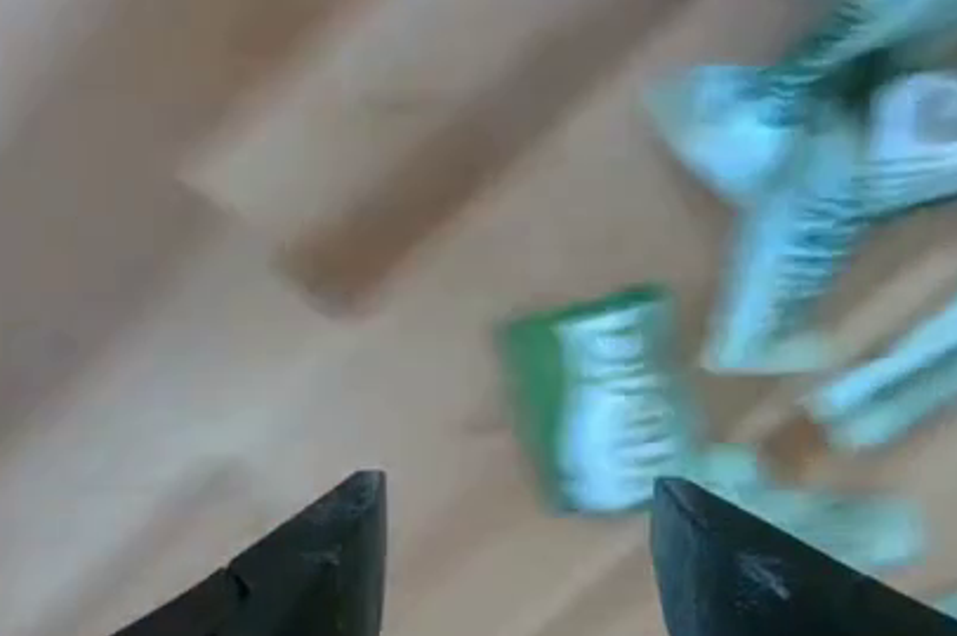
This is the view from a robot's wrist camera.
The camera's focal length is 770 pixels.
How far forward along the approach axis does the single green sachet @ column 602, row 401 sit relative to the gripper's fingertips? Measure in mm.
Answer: 64 millimeters
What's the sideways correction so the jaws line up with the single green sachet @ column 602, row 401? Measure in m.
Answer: 0.021 meters right
